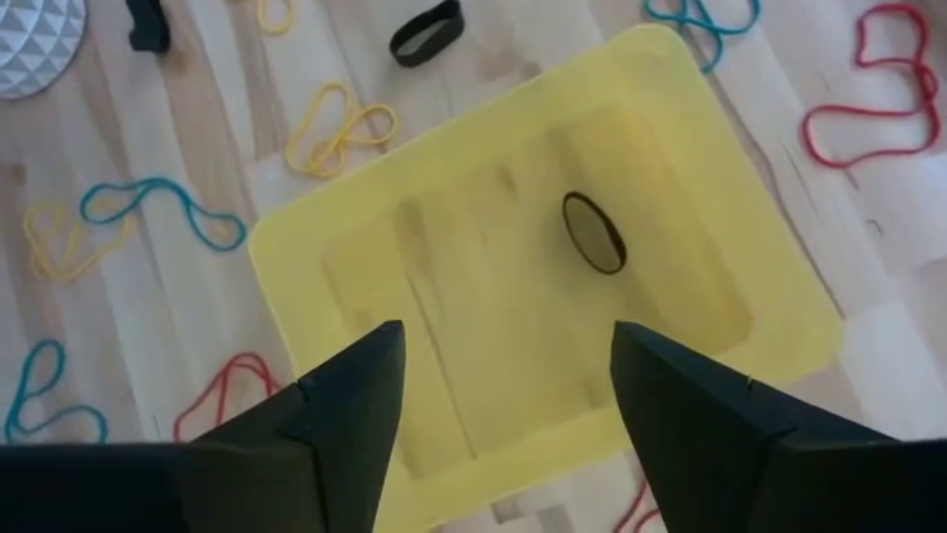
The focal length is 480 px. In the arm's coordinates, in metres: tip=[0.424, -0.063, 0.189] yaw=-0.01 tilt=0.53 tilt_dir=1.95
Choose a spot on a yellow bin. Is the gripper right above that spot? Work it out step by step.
Yellow bin: pixel (372, 252)
Going straight down, the gripper lands at: (556, 334)
Gap right in the image ≈ -0.121 m
Gap up in the image ≈ 0.054 m
Image right, in the arm's axes = (cos(yaw), sin(yaw)) = (cos(-0.01), sin(-0.01)) = (1.000, -0.010)
Image up, in the arm's axes = (-sin(yaw), cos(yaw)) = (0.010, 1.000)
Move = gap right × image right + gap up × image up = -0.121 × (1.000, -0.010) + 0.054 × (0.010, 1.000) = (-0.120, 0.055) m
Goal = tip + move = (0.424, -0.063) + (-0.120, 0.055) = (0.304, -0.008) m
Distance to move = √((-0.120)² + 0.055²) = 0.132 m
Lined up (within 0.02 m)? 0.132 ≥ 0.02, so no
